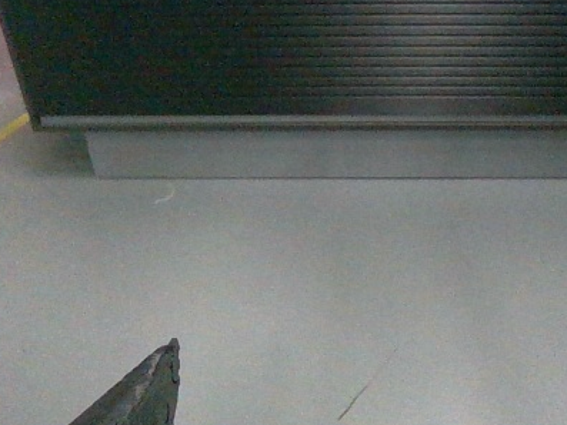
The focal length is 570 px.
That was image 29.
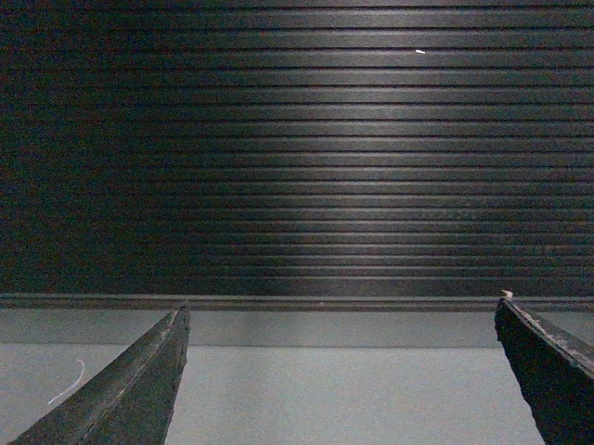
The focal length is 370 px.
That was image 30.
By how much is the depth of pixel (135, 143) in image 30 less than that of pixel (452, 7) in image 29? 2.2 feet.
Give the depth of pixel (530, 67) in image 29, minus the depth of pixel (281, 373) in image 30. 1.7 feet.
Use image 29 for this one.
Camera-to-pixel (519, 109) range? 4.2 feet.
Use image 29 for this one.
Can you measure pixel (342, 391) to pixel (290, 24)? 2.6 feet.
